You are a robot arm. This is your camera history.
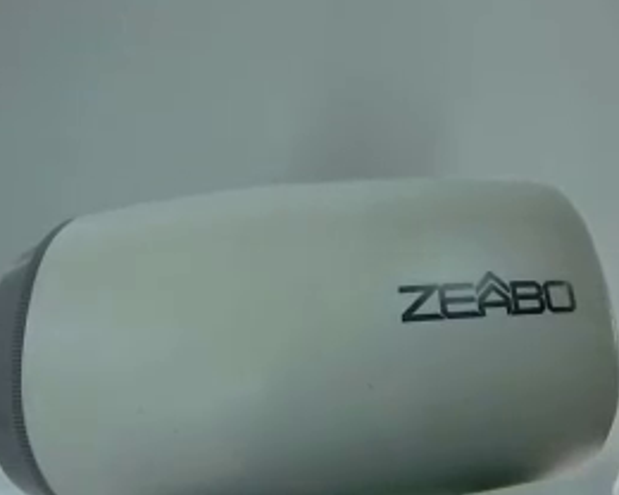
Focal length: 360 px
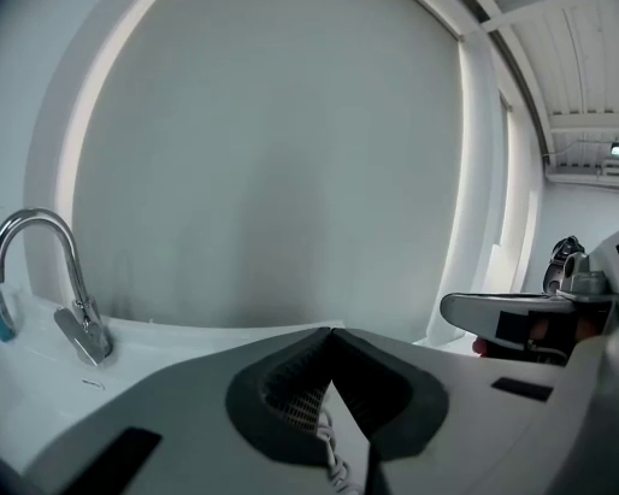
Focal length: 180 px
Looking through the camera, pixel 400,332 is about 0.809 m away.
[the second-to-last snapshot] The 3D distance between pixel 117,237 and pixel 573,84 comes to 0.677 m.
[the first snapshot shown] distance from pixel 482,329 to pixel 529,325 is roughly 0.011 m
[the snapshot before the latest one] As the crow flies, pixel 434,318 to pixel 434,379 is 0.013 m.
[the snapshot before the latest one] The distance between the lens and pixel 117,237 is 0.089 m.
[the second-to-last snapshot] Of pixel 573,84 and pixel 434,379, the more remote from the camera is pixel 573,84.
